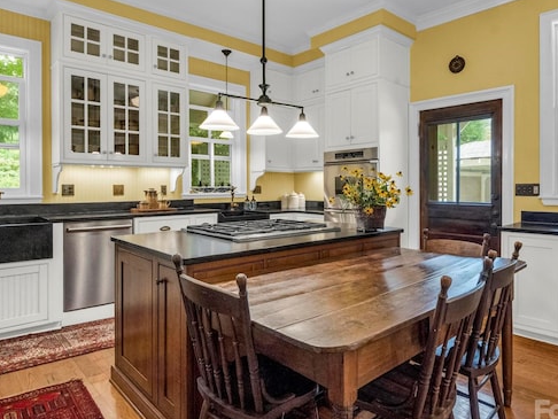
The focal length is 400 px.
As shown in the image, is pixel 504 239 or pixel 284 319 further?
pixel 504 239

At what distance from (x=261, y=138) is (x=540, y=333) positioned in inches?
143

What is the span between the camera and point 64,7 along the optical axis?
11.5ft

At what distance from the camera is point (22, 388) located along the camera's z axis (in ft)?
8.14

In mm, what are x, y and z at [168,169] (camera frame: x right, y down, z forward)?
(-1258, -462, 4530)

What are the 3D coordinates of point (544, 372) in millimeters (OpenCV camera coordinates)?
(1743, 1065, 2626)

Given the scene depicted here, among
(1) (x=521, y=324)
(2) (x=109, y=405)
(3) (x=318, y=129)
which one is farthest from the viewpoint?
(3) (x=318, y=129)

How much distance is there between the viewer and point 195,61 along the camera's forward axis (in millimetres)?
4837

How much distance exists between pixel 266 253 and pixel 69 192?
8.97 feet

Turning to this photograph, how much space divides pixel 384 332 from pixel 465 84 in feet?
11.4

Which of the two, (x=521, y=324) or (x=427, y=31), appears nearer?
(x=521, y=324)

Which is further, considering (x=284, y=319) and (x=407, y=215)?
(x=407, y=215)

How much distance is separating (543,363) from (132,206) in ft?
12.8

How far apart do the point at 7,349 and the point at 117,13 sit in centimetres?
309

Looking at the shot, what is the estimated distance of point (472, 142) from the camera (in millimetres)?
3883

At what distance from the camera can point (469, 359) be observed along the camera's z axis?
66.9 inches

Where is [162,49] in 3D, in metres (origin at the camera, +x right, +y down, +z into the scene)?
(-1.23, -1.69, 4.14)

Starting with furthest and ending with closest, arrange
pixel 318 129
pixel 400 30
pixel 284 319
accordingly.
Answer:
pixel 318 129 → pixel 400 30 → pixel 284 319

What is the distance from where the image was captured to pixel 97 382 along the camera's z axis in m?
2.54

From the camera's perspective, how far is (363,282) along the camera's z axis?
1.75m

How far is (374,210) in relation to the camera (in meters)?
2.70

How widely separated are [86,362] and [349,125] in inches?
128

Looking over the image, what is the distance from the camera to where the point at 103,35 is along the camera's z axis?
12.3 feet
